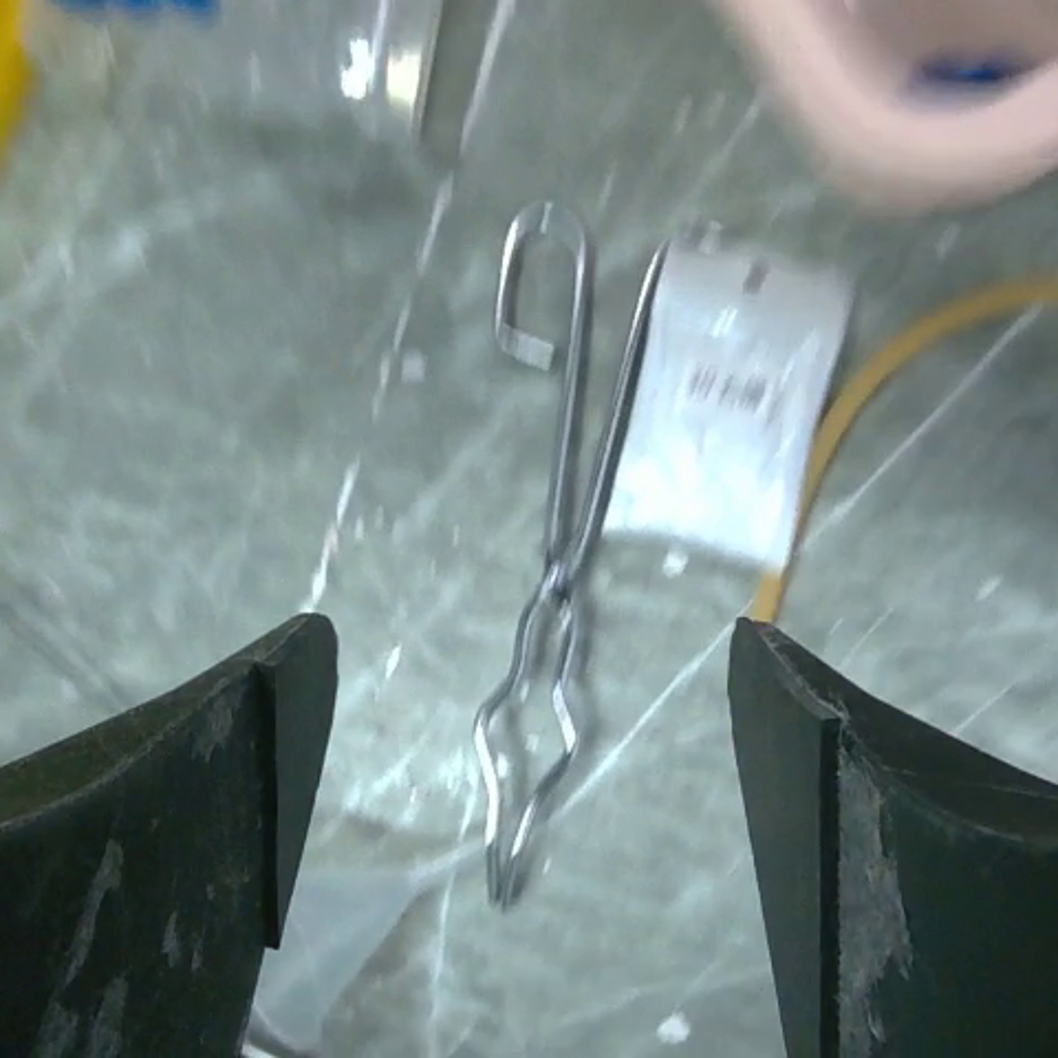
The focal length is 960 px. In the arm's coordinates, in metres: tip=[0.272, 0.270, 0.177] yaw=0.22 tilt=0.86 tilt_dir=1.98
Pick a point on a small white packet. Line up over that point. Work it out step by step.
Small white packet: pixel (748, 318)
Where the gripper would land: (664, 566)
Gap right in the image ~ 0.028 m
Gap up in the image ~ 0.079 m
Image right, in the arm's axes = (cos(yaw), sin(yaw)) = (cos(0.22), sin(0.22)) = (0.976, 0.218)
Image up, in the arm's axes = (-sin(yaw), cos(yaw)) = (-0.218, 0.976)
Move = gap right * image right + gap up * image up = 0.028 * (0.976, 0.218) + 0.079 * (-0.218, 0.976) = (0.010, 0.083) m
Goal = tip + move = (0.272, 0.270) + (0.010, 0.083) = (0.282, 0.353) m
Length of the move = sqrt(0.010**2 + 0.083**2) = 0.084 m
Lined up before moving (within 0.02 m)? 0.084 >= 0.02, so no
